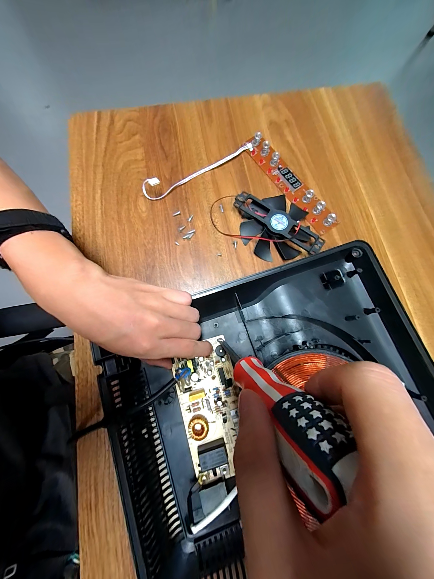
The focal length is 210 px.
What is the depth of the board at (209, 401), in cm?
23.2
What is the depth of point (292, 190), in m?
0.324
